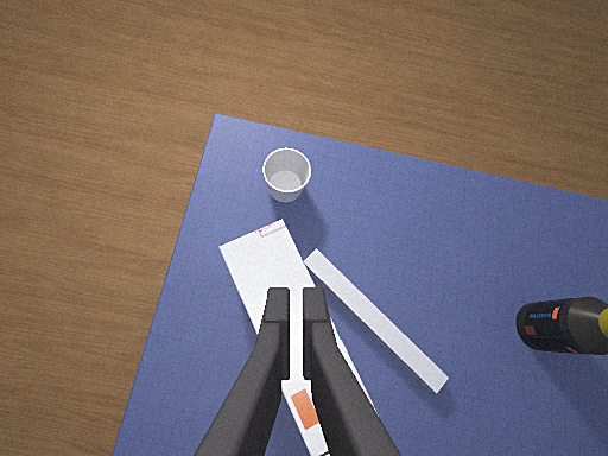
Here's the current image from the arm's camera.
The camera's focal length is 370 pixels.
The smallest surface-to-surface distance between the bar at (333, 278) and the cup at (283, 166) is 6.5 centimetres.
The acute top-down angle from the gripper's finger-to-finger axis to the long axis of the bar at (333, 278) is 45 degrees.
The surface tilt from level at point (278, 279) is 0 degrees.
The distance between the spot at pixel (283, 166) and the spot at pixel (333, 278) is 14.6 centimetres.
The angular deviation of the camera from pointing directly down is 17 degrees.
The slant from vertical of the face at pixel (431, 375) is 89 degrees.
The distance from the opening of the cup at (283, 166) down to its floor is 4.4 centimetres.
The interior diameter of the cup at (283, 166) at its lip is 4.9 centimetres.
